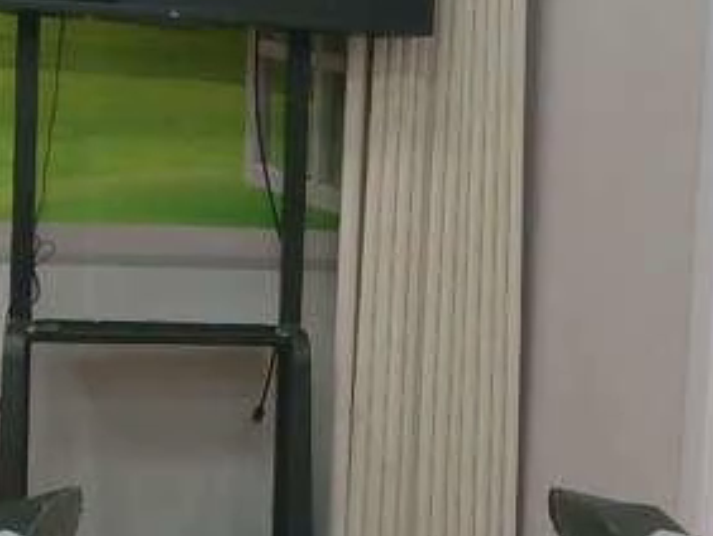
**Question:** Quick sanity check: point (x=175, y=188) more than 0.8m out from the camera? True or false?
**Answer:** True

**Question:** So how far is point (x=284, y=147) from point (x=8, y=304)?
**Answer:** 0.64m

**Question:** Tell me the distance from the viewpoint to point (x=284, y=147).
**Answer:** 2.04m

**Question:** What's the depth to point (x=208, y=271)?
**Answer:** 2.02m

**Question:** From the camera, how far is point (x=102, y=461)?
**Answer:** 2.00m

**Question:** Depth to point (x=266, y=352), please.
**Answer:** 2.06m

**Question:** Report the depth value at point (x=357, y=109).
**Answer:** 1.95m

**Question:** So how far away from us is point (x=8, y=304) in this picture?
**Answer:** 1.94m

